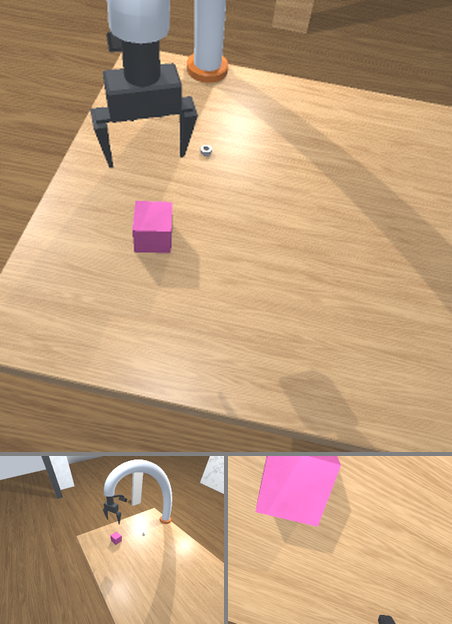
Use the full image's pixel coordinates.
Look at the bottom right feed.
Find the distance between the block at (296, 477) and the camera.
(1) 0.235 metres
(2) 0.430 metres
1

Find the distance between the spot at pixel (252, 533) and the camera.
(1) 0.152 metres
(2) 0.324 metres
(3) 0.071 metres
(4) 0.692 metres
2

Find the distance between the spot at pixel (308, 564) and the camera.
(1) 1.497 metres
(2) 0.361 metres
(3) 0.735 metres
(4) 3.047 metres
2

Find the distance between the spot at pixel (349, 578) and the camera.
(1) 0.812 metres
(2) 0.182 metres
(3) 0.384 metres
3

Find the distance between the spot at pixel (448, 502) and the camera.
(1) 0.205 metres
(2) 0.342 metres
2

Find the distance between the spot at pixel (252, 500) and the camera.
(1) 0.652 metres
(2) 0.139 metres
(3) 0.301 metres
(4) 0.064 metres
3

